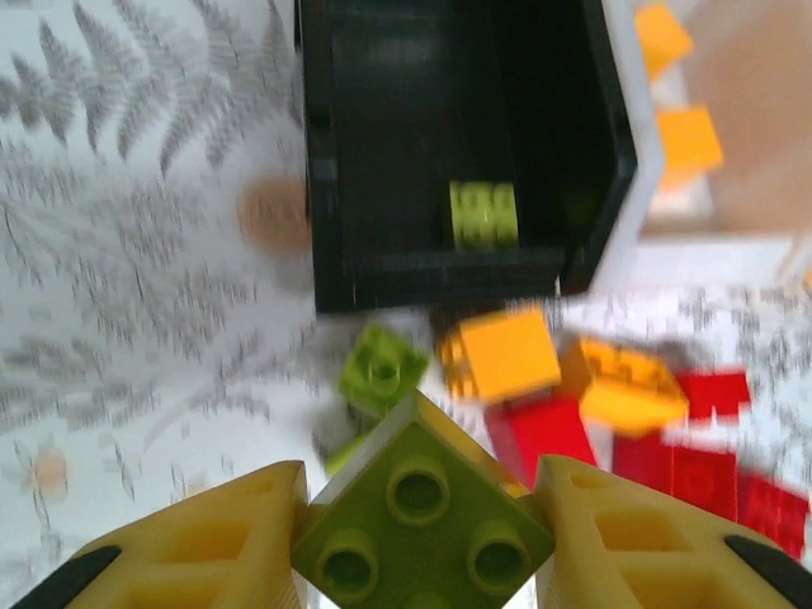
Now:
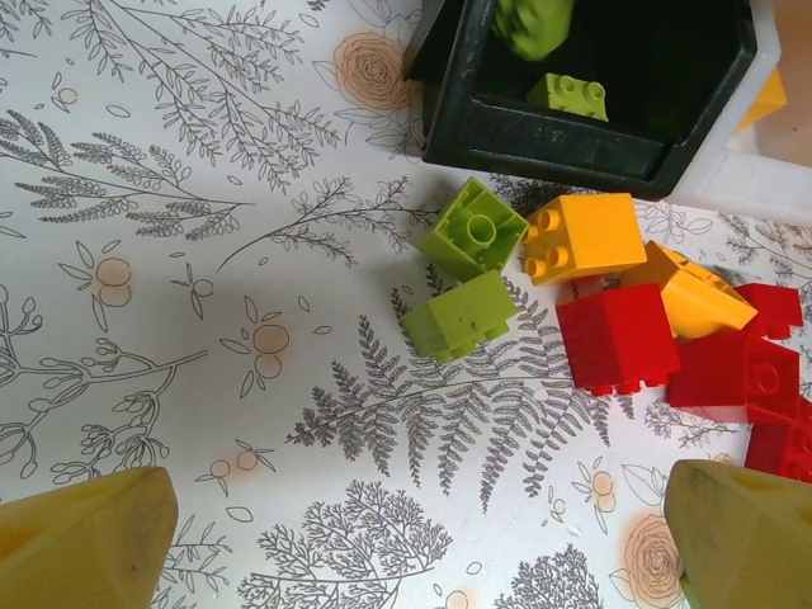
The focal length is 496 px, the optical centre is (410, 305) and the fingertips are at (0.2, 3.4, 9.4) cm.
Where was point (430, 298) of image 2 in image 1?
[350, 440]
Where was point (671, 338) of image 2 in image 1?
[591, 452]
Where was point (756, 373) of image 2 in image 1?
[686, 481]
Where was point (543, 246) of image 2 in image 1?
[455, 371]
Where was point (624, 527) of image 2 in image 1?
out of view
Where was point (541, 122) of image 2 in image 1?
[424, 271]
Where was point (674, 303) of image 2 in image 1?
[603, 408]
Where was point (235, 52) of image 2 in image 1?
[142, 233]
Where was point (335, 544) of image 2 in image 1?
out of view
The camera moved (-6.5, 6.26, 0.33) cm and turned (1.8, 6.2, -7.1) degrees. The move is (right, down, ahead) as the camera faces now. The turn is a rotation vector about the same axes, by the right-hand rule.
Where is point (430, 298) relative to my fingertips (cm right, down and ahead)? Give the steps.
Match in image 1: (350, 440)
Lens distortion: small
With the camera's turn undone = (350, 440) rotated by (-1.8, -6.2, 7.1) degrees = (276, 448)
Parallax in x = 276 - 430 = -154 px
Pixels from centre = 276 - 410 = -134 px
Depth = (focal length * move right - pixels from centre * move ahead) / parallax = (496 * (-6.5) - (-134) * 0.33) / (-154) = (-3224 - (-44.22)) / (-154) = -3179.78 / (-154) = 20.6 cm
Right of the camera = (x - centre x) * depth / focal length = (430 - 410) * 20.6 / 496 = 0.8 cm
Down from the camera = (y - centre y) * depth / focal length = (298 - 305) * 20.6 / 496 = -0.3 cm
From the fingertips = (right, down, depth) - fingertips = (0.8, -0.3, 20.6) - (0.2, 3.4, 9.4) = (0.6, -3.7, 11.2) cm
Is that point where the fingertips would close? no
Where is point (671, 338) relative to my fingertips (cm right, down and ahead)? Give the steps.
Match in image 1: (591, 452)
Lens distortion: small
With the camera's turn undone = (591, 452) rotated by (-1.8, -6.2, 7.1) degrees = (514, 482)
Parallax in x = 514 - 671 = -157 px
Pixels from centre = 514 - 410 = 104 px
Depth = (focal length * move right - pixels from centre * move ahead) / parallax = (496 * (-6.5) - 104 * 0.33) / (-157) = (-3224 - 34.32) / (-157) = -3258.32 / (-157) = 20.8 cm
Right of the camera = (x - centre x) * depth / focal length = (671 - 410) * 20.8 / 496 = 10.9 cm
Down from the camera = (y - centre y) * depth / focal length = (338 - 305) * 20.8 / 496 = 1.4 cm
From the fingertips = (right, down, depth) - fingertips = (10.9, 1.4, 20.8) - (0.2, 3.4, 9.4) = (10.7, -2.0, 11.4) cm
Is that point where the fingertips would close? no
